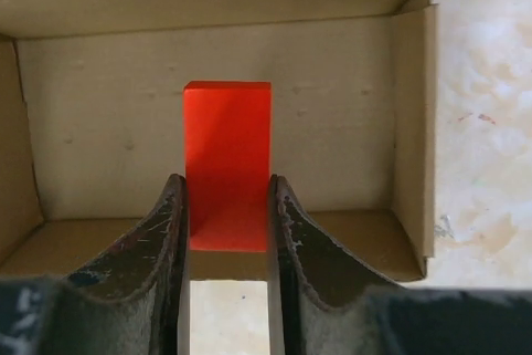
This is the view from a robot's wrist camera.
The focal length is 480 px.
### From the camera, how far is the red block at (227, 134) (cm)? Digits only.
13.3

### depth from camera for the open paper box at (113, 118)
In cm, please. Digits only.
22.5

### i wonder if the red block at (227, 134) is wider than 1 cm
Yes.

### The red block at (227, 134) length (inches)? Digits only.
1.9

